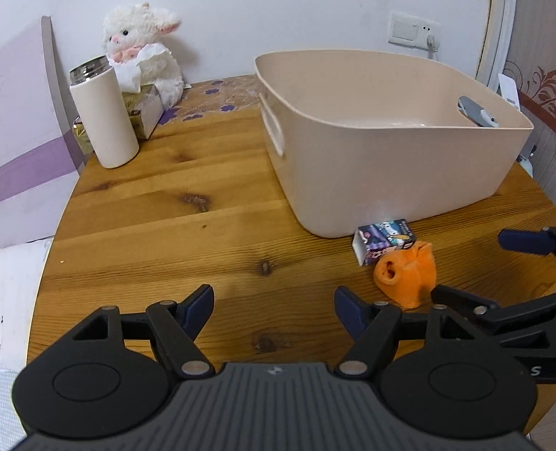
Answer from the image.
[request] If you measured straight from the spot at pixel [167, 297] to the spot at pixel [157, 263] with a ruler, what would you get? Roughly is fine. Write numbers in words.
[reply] thirty-eight millimetres
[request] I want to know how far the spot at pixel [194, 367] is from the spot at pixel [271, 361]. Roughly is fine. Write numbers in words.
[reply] one hundred twenty-five millimetres
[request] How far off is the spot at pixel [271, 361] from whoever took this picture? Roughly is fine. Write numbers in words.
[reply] one hundred sixty-nine millimetres
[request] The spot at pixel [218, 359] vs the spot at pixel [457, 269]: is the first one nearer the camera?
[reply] yes
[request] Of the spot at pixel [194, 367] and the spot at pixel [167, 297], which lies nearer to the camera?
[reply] the spot at pixel [194, 367]
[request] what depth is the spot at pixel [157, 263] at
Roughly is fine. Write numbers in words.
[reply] two hundred twenty-three millimetres
